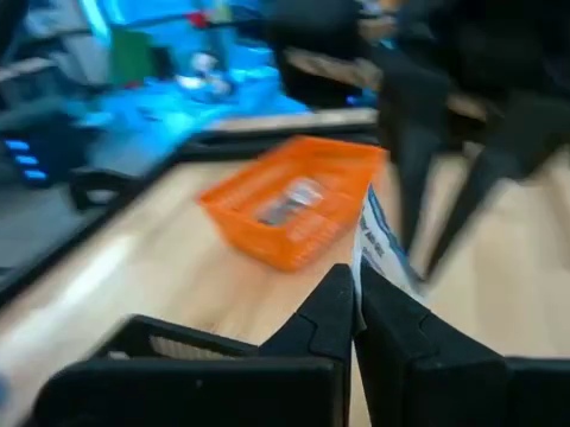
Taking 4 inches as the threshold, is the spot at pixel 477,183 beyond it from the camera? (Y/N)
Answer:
Y
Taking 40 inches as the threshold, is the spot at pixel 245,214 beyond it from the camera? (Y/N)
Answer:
N
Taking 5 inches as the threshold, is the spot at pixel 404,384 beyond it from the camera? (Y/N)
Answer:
N
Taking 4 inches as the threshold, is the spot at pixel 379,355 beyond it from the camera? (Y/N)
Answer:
N
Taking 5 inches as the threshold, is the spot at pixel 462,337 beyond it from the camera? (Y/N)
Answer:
N
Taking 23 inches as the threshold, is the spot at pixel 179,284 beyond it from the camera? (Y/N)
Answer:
N
